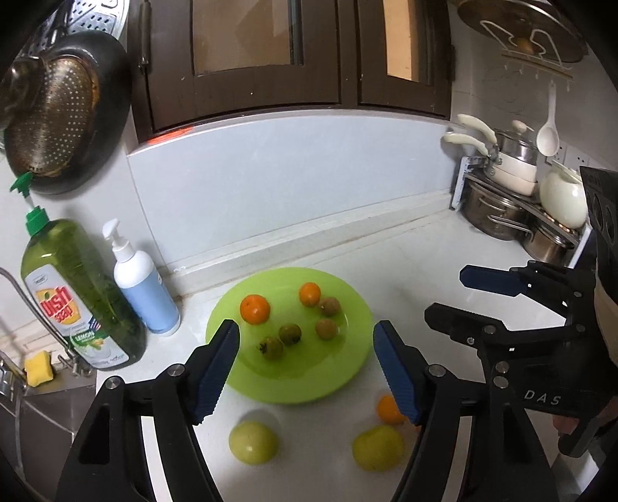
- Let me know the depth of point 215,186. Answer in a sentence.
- Point 215,186 has a depth from the camera of 0.313 m.
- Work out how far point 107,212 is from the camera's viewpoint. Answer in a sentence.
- The camera sees point 107,212 at a depth of 0.245 m.
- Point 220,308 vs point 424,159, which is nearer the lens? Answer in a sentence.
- When point 220,308 and point 424,159 are compared by distance to the camera, the closer is point 220,308.
